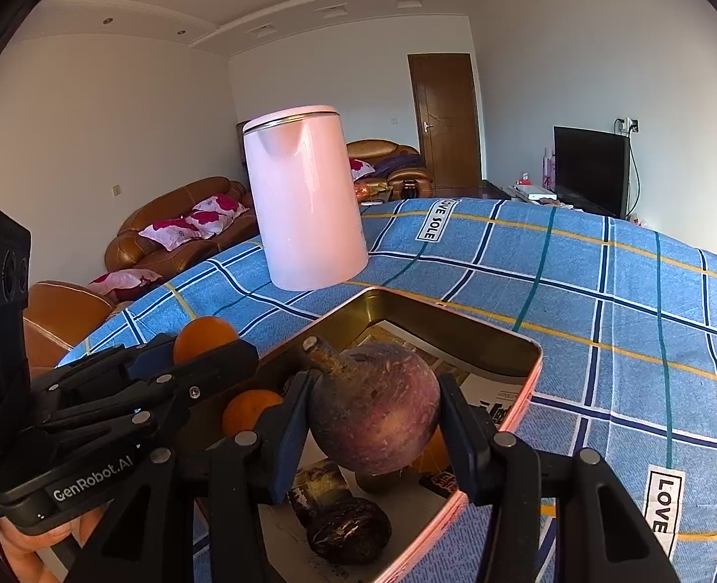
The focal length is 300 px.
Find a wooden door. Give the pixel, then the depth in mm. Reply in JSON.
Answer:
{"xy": [445, 118], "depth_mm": 3621}

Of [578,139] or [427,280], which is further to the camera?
[578,139]

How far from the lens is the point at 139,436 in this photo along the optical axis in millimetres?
62

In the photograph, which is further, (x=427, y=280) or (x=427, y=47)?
(x=427, y=47)

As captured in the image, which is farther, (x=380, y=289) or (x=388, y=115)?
(x=388, y=115)

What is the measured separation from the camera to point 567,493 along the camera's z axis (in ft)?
0.169

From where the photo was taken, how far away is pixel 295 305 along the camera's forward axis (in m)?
0.333

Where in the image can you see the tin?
[531,362]

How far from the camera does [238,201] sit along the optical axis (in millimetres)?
2968

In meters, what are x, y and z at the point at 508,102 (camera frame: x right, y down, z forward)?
(1.595, -2.085, 2.498)

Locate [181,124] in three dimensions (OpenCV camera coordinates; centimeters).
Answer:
(-211.2, -198.1, 269.1)

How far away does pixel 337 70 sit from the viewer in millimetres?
3346

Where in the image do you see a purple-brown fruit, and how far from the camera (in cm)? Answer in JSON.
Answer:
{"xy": [375, 409], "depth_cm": 8.5}

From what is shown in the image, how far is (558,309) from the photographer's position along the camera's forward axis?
0.247 m

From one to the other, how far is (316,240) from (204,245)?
196.6cm

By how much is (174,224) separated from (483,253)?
7.705 feet

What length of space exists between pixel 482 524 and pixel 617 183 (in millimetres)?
1639

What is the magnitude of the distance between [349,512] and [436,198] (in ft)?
1.396

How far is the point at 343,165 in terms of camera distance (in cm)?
33.2

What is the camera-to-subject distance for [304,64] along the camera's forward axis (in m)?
3.327
